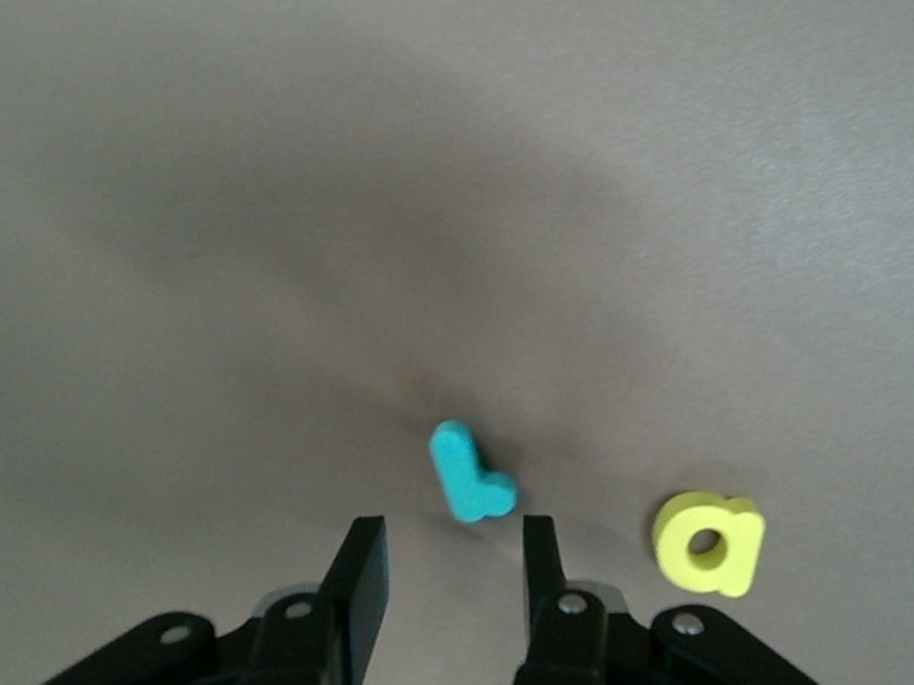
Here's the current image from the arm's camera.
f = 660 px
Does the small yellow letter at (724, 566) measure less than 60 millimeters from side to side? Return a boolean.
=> true
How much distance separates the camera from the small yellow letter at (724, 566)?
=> around 166 millimeters
